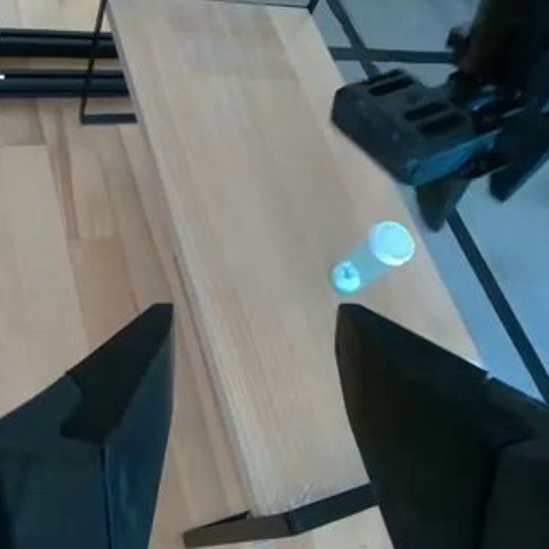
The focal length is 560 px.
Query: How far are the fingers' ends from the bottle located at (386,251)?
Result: About 24.6 centimeters straight-line.
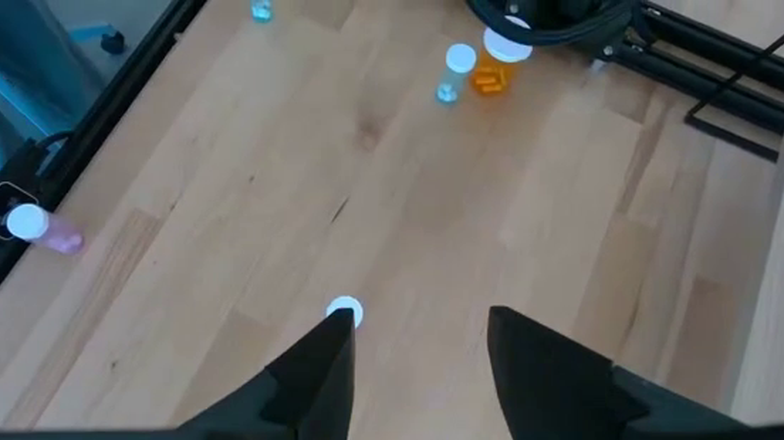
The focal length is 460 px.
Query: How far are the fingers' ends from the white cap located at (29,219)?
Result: About 37.3 centimeters straight-line.
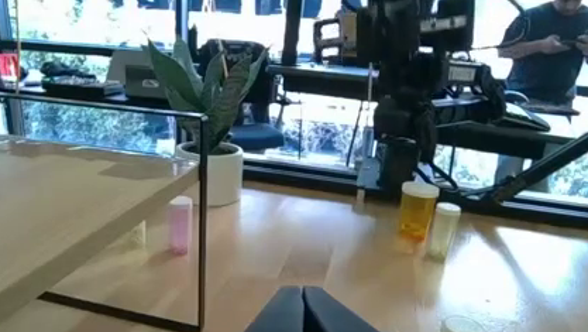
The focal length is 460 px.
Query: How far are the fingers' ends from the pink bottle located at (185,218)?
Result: About 40.4 centimeters straight-line.
